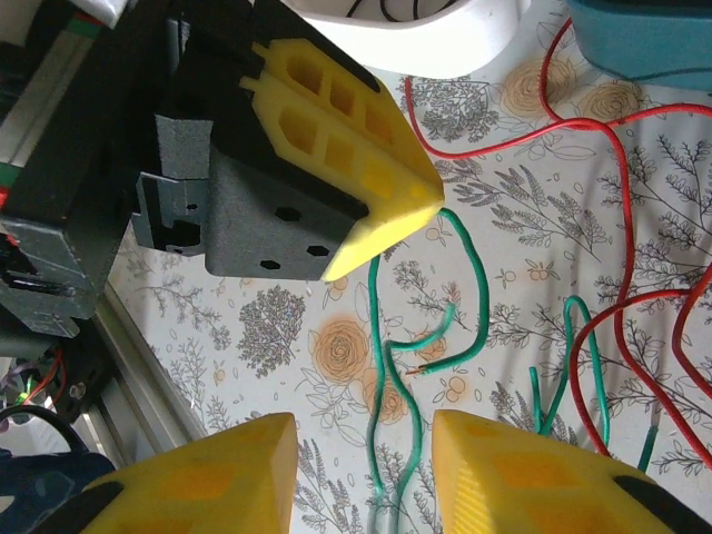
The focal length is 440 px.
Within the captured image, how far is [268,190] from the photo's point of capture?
0.091 meters

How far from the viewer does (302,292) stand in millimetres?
295

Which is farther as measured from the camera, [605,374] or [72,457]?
[72,457]

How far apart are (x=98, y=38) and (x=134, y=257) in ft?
1.165

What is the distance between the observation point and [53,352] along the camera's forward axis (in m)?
0.396

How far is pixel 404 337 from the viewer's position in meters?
0.252

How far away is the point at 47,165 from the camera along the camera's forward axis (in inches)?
2.68

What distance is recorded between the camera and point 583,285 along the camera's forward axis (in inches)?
8.40

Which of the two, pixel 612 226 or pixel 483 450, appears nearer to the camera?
pixel 483 450

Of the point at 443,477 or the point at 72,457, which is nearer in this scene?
the point at 443,477

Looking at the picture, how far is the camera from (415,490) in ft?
0.744

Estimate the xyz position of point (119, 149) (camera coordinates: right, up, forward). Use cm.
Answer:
(-4.4, 2.1, 7.9)

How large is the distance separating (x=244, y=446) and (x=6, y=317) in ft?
1.297

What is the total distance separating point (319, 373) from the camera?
0.272 metres

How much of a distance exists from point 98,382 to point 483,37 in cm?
38.9

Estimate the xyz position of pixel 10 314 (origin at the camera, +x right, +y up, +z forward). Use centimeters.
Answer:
(-29.3, -4.0, 36.0)

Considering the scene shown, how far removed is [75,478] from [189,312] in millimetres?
135
